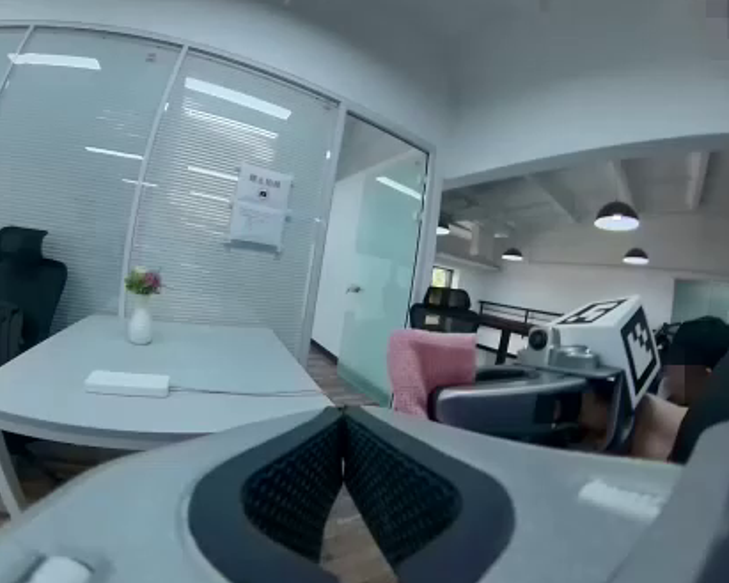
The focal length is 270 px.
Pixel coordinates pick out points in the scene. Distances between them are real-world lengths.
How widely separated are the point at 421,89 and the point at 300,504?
10.139 feet

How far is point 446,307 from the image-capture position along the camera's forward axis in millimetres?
2118

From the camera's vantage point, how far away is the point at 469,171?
231.1 centimetres

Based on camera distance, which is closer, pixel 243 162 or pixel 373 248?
pixel 243 162

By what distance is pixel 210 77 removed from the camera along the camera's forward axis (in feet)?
4.119

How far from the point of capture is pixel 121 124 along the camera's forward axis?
1.023 m

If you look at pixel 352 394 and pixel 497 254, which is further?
pixel 497 254

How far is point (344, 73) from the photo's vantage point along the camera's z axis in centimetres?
179.3

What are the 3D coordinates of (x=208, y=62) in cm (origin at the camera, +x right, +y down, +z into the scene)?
(-100.3, -148.7, 122.8)

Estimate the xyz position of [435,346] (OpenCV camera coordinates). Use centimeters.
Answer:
(4.4, 3.4, 16.2)

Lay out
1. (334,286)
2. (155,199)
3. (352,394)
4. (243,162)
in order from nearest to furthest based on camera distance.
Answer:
(155,199) < (243,162) < (334,286) < (352,394)

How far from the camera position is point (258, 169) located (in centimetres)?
152.8

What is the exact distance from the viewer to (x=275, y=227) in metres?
1.645

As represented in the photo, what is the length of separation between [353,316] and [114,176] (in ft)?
6.596

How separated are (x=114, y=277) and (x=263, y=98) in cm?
147.5

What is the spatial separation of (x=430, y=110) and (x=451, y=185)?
0.799 metres

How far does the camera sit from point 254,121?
4.830ft

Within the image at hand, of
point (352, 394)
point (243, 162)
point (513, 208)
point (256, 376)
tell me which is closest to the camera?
point (256, 376)

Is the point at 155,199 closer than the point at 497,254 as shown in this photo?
Yes

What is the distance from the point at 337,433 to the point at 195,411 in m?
0.705

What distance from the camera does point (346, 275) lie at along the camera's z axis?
2.125 m

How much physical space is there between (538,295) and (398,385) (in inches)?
160.72

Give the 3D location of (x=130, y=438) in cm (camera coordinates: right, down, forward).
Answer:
(-51.8, 34.3, 44.1)
